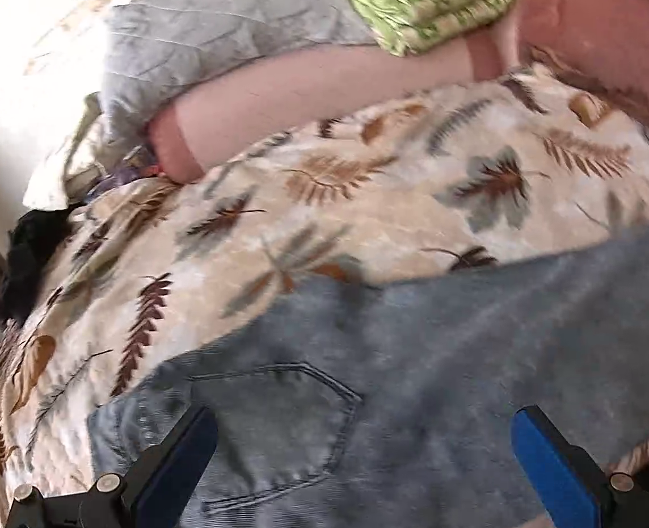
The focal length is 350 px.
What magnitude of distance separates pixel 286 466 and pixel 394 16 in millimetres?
681

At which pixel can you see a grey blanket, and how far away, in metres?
(227,37), 0.559 metres

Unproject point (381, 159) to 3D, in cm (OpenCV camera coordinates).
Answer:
(7.8, -15.1, 48.0)

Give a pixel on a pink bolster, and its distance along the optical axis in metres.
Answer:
[306, 95], 0.651 metres

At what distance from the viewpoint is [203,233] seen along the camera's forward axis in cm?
50.0

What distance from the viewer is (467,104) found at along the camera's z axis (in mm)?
561

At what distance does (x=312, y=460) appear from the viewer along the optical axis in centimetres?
20.4

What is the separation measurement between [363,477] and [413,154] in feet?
1.387

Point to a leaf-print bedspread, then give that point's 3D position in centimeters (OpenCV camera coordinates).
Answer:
(392, 191), at (8.3, -9.2, 42.3)

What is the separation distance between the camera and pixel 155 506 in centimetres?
6.1

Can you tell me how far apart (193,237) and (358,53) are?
0.475 m

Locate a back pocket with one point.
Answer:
(272,428)

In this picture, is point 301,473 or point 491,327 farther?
point 491,327

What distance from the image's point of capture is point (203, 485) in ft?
0.656

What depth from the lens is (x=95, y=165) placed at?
25.47 inches

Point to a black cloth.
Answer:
(28, 259)

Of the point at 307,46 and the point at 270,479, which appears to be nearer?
the point at 270,479

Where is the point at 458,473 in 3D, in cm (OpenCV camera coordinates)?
(8.2, 12.9, 17.6)

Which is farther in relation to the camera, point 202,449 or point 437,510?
point 437,510

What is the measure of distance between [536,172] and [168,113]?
2.294 ft

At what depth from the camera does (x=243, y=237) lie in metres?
0.453

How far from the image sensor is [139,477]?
65 millimetres
